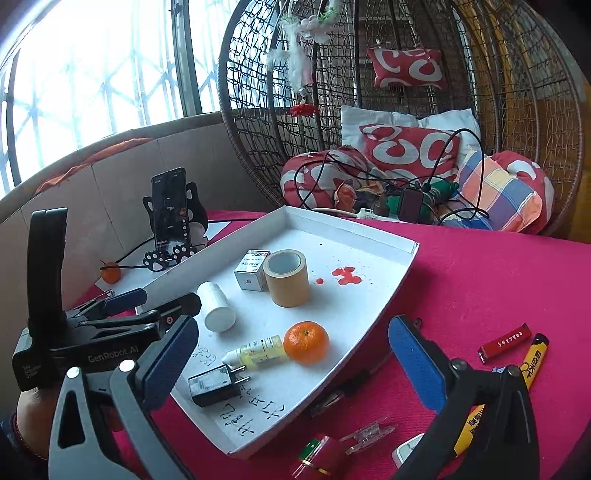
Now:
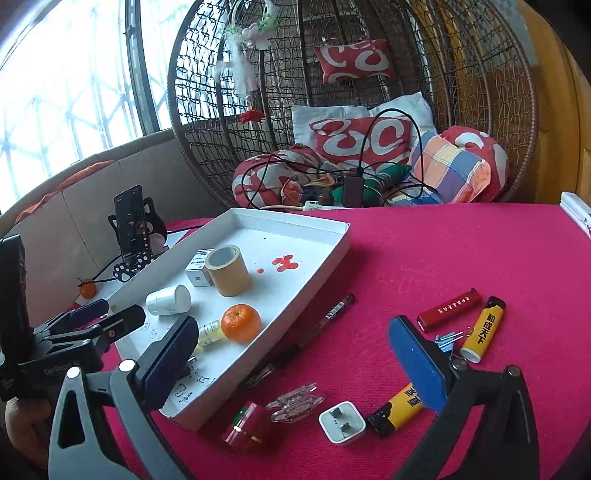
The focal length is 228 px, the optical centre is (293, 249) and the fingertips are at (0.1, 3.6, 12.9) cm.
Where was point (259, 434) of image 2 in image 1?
[328, 467]
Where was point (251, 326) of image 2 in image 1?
[321, 348]
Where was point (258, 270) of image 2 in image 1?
[317, 279]
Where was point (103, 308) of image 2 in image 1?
[141, 298]
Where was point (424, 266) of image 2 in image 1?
[484, 295]
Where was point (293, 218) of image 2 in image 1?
[355, 226]
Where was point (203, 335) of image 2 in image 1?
[260, 350]
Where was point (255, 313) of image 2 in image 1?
[324, 333]
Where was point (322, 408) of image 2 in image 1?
[398, 441]
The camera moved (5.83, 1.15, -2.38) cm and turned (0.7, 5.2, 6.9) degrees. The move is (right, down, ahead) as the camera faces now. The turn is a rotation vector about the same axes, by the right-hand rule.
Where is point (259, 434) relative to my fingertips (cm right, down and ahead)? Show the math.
Match in image 1: (328, 467)
Lens distortion: too large to triangulate
Estimated depth ≈ 12.1 cm
Right of the camera ≈ -2.4 cm
Down from the camera ≈ 13.2 cm
Offset = (right, down, depth) - fingertips = (-2.4, 13.2, 12.1) - (0.1, 3.6, 12.9) = (-2.5, 9.6, -0.8) cm
Between the fingers? no
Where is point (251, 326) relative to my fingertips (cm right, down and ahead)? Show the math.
Match in image 1: (321, 348)
Lens distortion: too large to triangulate
Estimated depth ≈ 20.8 cm
Right of the camera ≈ -4.0 cm
Down from the camera ≈ 7.4 cm
Offset = (right, down, depth) - fingertips = (-4.0, 7.4, 20.8) - (0.1, 3.6, 12.9) = (-4.1, 3.8, 7.9) cm
Between the fingers? no
